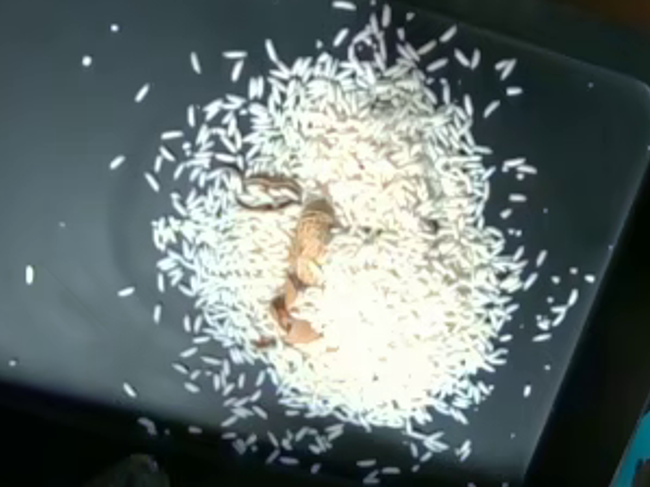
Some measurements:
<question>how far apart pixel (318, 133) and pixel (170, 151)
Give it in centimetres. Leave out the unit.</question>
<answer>4.7</answer>
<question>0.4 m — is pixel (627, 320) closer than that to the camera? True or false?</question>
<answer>True</answer>
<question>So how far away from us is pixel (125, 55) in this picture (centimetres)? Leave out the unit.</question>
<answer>22.1</answer>
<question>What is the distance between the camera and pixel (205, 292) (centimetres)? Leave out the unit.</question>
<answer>24.0</answer>
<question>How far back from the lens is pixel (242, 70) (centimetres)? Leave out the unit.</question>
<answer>22.0</answer>
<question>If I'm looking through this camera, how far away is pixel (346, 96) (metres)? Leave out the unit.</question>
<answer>0.220</answer>
